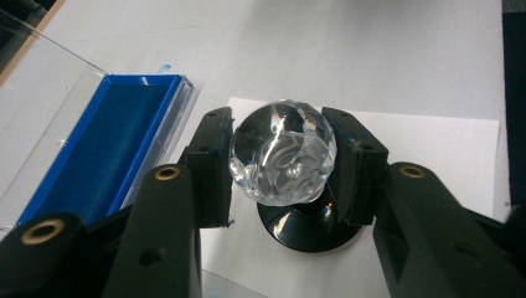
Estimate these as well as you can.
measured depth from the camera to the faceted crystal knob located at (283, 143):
7.2 cm.
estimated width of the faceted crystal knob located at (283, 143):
2.9 cm.
